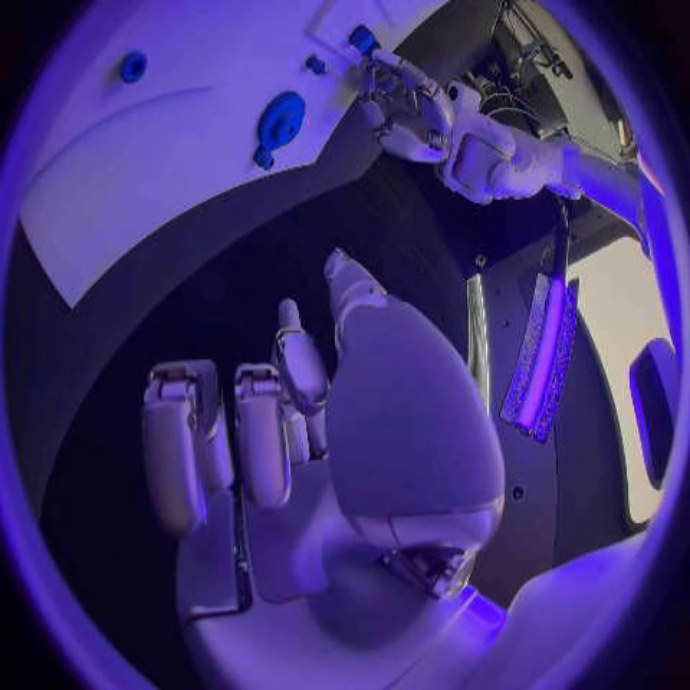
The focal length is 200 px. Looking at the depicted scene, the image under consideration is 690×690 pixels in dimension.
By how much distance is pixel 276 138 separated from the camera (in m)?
0.164

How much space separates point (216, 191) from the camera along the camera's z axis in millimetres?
173

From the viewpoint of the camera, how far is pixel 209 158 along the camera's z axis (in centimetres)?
12.8

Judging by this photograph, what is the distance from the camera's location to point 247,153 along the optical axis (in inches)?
6.57

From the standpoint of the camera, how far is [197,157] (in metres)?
0.115

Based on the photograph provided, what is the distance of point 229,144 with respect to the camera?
13.5 cm

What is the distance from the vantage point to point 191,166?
116 mm

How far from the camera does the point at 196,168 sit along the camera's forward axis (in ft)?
0.405
